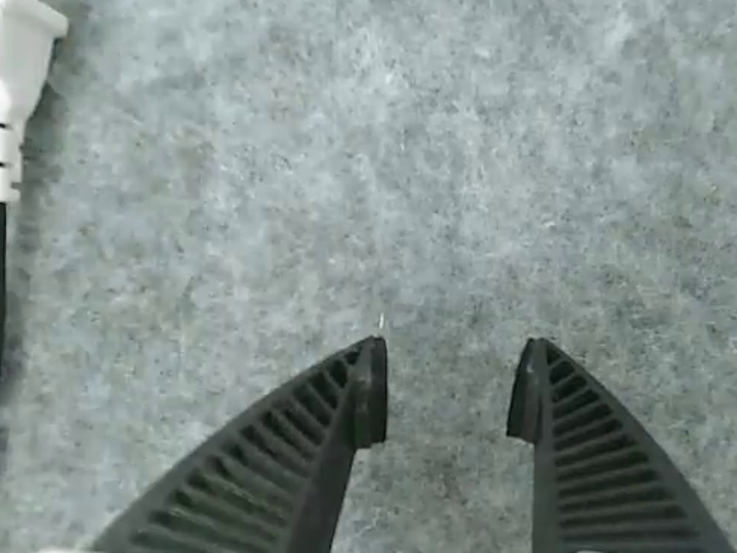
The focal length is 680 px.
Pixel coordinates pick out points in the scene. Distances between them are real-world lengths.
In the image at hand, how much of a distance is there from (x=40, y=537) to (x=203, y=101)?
0.088 meters

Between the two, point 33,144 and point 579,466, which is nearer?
point 579,466

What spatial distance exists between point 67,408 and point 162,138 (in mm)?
55

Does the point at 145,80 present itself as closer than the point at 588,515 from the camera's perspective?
No

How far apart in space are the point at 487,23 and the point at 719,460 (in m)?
0.103

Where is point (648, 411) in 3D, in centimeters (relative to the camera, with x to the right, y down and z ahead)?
(5.8, 2.8, 13.7)

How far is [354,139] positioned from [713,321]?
0.276 feet

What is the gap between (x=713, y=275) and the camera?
139mm

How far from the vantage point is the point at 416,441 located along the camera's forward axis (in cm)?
13.6

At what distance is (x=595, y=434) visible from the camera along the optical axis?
10.1 centimetres

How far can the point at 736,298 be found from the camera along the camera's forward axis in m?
0.139

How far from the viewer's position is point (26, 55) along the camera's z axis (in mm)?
133

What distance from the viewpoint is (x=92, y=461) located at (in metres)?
0.135

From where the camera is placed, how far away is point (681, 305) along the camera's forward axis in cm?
13.8

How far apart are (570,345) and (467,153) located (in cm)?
4.5

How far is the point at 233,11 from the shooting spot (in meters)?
0.140

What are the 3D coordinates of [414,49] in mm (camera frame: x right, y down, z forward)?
(10, -48, 141)

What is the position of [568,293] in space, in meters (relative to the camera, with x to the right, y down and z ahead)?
(0.041, 0.004, 0.138)

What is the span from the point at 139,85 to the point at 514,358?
0.093 metres

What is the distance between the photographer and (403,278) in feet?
0.452

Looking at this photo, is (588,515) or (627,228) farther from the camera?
(627,228)
